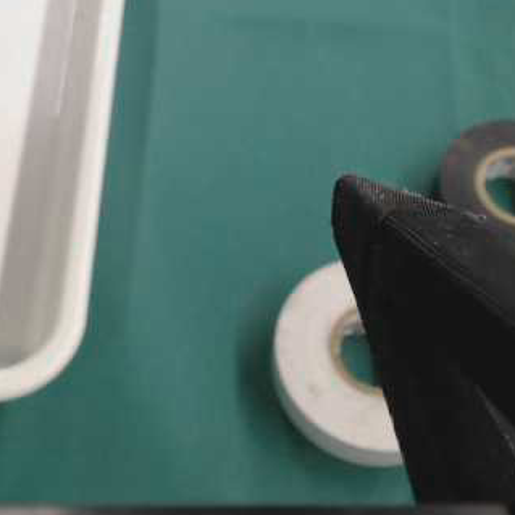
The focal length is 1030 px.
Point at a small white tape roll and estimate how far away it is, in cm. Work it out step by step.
Position in the image: (338, 410)
Endpoints: (298, 285), (351, 460)
Size in the image = √((351 - 298)² + (460 - 285)²) = 183 px
True size ≈ 6.8 cm
Depth = focal length · true size / size in the image = 1030 · 6.8 / 183 = 38.3 cm
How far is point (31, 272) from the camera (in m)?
0.42
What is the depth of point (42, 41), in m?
0.49
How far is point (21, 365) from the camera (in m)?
0.36
